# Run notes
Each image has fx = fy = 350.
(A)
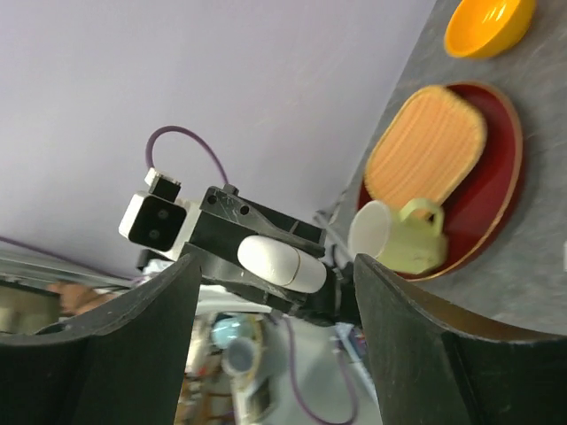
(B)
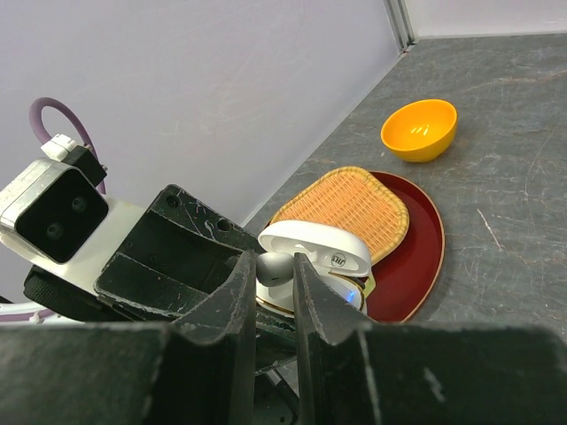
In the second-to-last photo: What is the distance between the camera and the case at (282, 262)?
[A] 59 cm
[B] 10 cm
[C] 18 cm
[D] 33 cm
C
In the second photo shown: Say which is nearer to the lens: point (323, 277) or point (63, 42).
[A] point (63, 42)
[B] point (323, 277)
B
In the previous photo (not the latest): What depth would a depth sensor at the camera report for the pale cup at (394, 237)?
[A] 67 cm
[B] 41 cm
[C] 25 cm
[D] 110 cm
B
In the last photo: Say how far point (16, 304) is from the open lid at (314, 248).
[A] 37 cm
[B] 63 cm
A
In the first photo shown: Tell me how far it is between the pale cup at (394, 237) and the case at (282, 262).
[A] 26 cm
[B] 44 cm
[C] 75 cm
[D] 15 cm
A
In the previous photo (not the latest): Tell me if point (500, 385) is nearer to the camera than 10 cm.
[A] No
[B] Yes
B
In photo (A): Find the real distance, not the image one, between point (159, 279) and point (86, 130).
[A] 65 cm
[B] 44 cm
A
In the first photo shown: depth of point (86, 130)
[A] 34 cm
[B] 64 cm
B
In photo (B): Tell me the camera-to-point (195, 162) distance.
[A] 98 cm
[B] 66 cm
B
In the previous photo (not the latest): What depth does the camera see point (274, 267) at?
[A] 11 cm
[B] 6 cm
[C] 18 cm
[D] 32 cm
C
